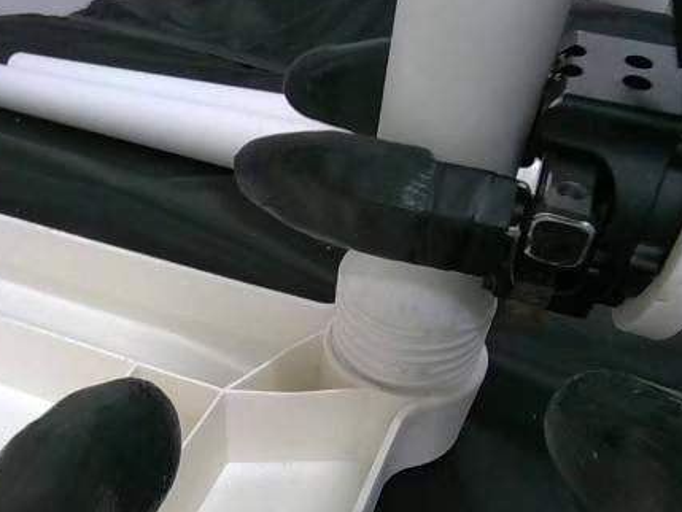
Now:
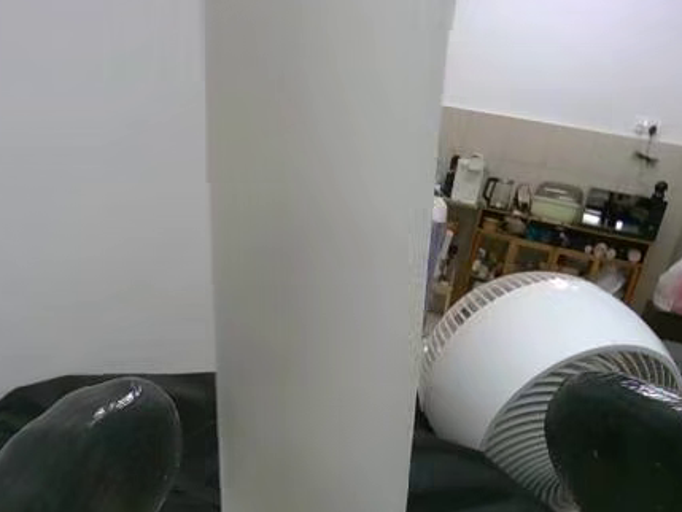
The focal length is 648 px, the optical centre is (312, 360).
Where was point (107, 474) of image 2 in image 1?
on the gripper
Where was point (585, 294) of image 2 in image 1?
out of view
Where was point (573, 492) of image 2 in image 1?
on the gripper
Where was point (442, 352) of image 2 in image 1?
out of view
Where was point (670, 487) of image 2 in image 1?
on the gripper
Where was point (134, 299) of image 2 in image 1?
out of view
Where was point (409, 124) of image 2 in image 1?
out of view
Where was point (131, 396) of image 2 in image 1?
on the gripper
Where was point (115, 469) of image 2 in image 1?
on the gripper
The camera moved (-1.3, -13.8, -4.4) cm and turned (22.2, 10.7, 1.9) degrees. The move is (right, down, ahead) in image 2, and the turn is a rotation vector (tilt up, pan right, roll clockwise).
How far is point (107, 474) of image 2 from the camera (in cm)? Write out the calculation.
Same point in image 1: it moves with the camera, so can't triangulate
Estimated depth ≈ 7.4 cm
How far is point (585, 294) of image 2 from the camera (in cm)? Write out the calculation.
Same point in image 1: out of view, so can't triangulate
Estimated depth ≈ 73.9 cm
